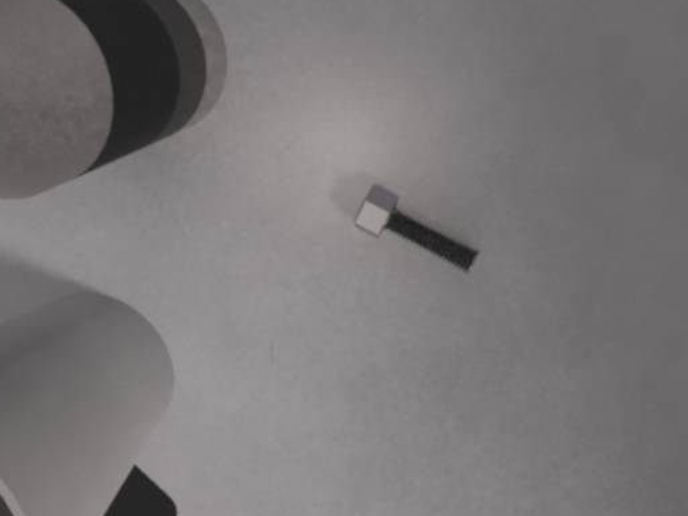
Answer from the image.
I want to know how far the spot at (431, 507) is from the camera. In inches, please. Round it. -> 11 inches
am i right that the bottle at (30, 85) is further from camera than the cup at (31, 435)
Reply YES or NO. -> NO
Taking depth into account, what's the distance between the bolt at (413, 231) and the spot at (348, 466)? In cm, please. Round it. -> 9 centimeters
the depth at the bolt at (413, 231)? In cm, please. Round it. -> 23 centimeters
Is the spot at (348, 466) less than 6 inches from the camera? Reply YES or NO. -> NO
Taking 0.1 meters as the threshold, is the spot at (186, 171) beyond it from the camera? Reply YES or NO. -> YES
